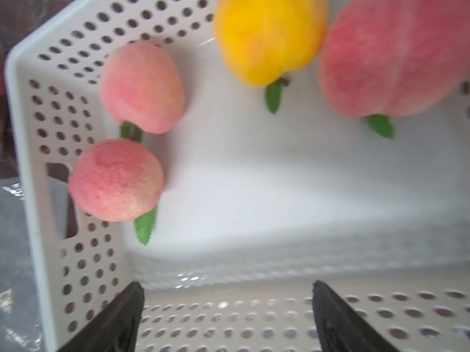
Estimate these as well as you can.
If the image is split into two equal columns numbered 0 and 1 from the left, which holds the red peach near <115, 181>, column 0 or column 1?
Column 0
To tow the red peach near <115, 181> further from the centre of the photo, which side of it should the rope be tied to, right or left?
Left
